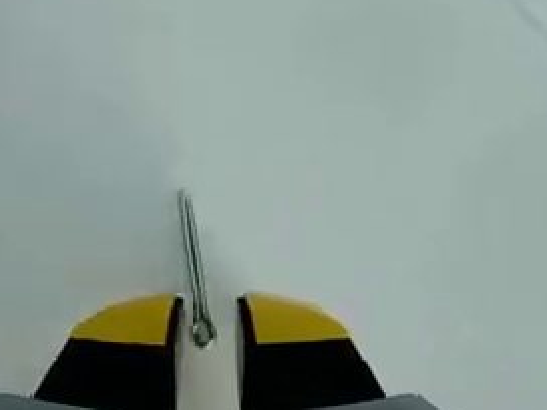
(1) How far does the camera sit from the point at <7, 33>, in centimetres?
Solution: roughly 14.5 cm
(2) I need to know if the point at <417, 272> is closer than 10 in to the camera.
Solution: yes
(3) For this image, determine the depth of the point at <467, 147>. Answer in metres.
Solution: roughly 0.179 m
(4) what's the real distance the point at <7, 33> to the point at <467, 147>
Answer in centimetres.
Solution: roughly 21.0 cm
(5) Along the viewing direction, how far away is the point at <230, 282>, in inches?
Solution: roughly 5.4 in
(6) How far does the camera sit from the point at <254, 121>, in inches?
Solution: roughly 6.2 in
